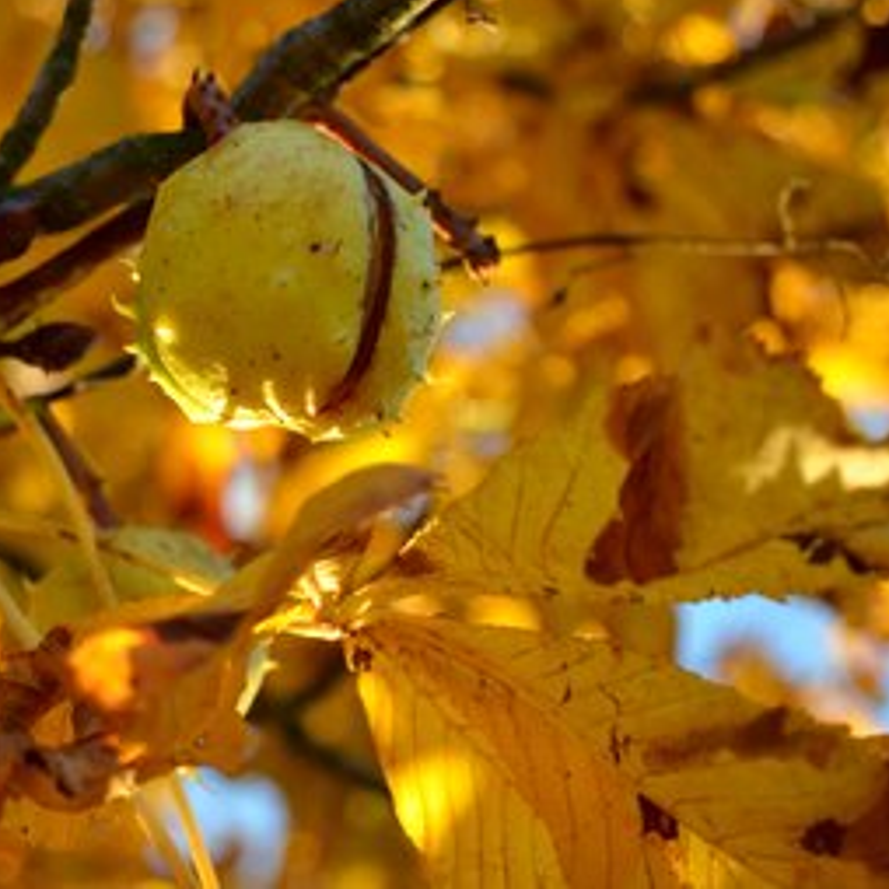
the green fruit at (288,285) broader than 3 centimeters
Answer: Yes.
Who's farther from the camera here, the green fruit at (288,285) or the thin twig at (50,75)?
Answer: The thin twig.
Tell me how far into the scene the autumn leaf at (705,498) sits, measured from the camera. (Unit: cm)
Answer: 60.0 centimeters.
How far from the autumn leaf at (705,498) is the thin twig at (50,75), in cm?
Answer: 14.3 centimeters.
